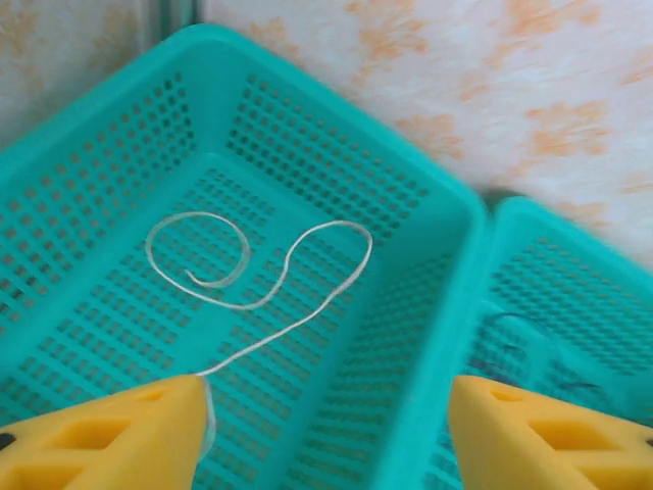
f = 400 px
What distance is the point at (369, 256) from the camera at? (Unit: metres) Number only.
0.366
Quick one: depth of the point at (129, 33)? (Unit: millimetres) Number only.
273
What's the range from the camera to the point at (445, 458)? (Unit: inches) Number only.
12.2
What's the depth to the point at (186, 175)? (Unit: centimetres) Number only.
34.7
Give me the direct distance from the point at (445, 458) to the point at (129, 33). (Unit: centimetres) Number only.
38.9
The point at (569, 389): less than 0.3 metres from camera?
Nope
